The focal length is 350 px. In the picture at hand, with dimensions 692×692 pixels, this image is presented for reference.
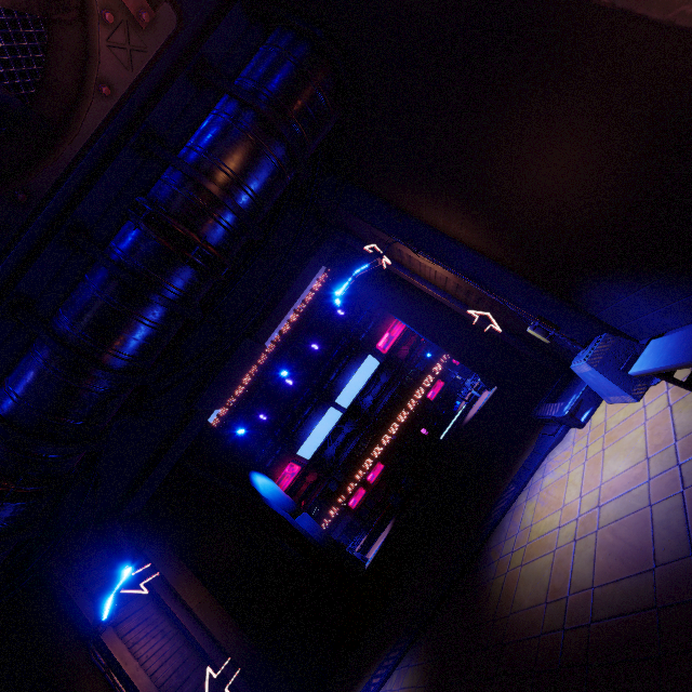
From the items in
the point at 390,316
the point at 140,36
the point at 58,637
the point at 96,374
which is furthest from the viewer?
the point at 390,316

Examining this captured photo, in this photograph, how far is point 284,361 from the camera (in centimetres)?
4488

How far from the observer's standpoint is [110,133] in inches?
220

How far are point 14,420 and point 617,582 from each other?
344 inches

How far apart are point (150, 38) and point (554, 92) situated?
507 centimetres

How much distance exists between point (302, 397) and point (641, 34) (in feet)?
85.3

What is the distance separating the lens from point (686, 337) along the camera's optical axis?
4.52 m

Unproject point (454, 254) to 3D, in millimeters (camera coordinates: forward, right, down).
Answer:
(8672, 2724, -2290)

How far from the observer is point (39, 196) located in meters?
4.44

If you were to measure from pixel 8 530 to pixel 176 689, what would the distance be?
6629mm

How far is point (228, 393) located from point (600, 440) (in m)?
11.2

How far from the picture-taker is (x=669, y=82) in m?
3.39

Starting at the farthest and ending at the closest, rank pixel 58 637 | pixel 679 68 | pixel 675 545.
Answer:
pixel 58 637 → pixel 675 545 → pixel 679 68

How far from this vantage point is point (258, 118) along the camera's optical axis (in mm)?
5750

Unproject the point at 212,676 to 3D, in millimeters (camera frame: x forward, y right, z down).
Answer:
(9875, -3811, 9428)

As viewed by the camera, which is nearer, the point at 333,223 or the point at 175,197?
the point at 175,197

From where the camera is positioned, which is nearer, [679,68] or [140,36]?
[679,68]

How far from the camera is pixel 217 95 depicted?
6461 mm

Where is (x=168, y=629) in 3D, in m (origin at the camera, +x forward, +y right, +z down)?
(10.23, -5.26, 8.39)

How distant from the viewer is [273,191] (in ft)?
21.1

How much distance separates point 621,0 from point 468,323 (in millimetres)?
12671

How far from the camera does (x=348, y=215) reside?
970cm

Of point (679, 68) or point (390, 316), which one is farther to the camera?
point (390, 316)
